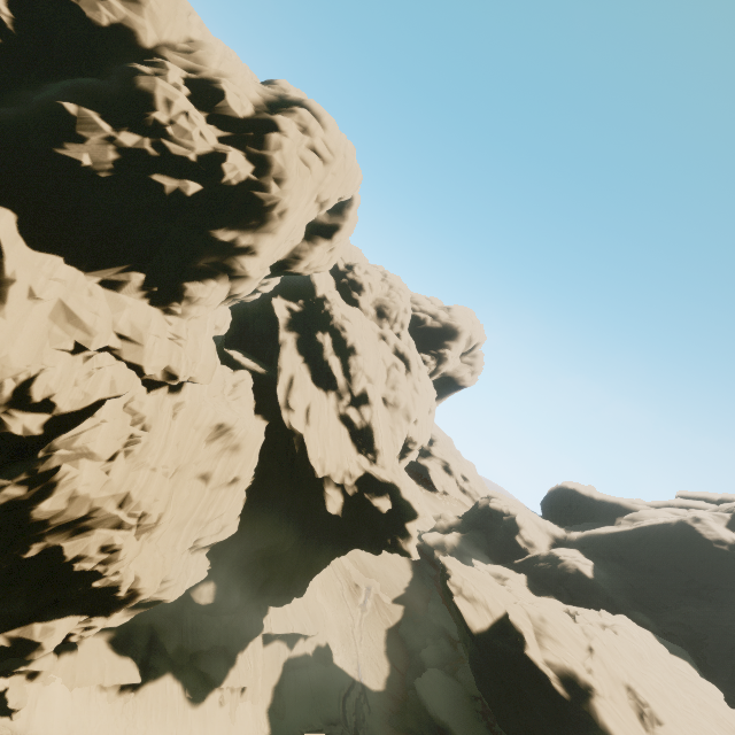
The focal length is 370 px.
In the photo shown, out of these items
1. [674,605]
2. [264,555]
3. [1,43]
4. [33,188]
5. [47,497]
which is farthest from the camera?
[674,605]

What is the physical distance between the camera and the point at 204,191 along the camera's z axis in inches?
762

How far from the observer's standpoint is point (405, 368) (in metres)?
48.2

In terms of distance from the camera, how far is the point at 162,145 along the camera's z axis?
18.1 m

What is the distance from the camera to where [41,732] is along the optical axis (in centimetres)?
1989

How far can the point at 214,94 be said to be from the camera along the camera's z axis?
20.0 m

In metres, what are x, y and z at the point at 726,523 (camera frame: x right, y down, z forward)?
(58.81, 25.50, 60.22)

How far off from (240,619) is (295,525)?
1044 centimetres

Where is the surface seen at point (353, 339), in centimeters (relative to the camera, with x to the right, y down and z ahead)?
(-169, -331, 4319)

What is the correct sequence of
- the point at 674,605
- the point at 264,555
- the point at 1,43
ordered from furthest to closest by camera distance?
1. the point at 674,605
2. the point at 264,555
3. the point at 1,43

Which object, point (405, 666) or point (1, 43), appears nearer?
point (1, 43)

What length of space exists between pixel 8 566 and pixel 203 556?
13744mm

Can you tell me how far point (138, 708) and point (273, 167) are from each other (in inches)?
1425

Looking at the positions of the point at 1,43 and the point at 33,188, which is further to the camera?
the point at 1,43

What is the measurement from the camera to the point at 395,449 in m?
40.3

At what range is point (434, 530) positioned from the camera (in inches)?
3142

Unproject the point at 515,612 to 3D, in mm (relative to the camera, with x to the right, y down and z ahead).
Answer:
(15284, 25395, 38062)

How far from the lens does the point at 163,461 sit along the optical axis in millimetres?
19156

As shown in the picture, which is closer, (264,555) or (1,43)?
(1,43)

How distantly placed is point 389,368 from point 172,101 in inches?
1325

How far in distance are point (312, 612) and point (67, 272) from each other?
1747 inches

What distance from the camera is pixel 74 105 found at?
54.2 ft

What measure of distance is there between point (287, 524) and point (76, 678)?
52.9 feet
